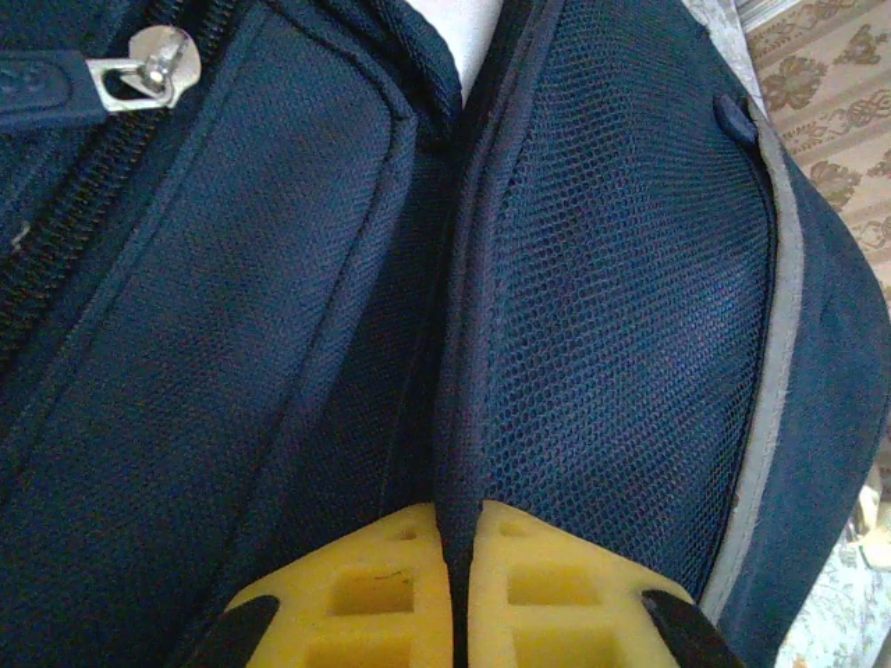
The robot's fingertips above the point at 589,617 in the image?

yes

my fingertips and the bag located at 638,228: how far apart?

78 millimetres

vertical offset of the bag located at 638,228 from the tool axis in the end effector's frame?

up: 40 millimetres

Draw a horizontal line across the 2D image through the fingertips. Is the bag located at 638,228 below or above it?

above

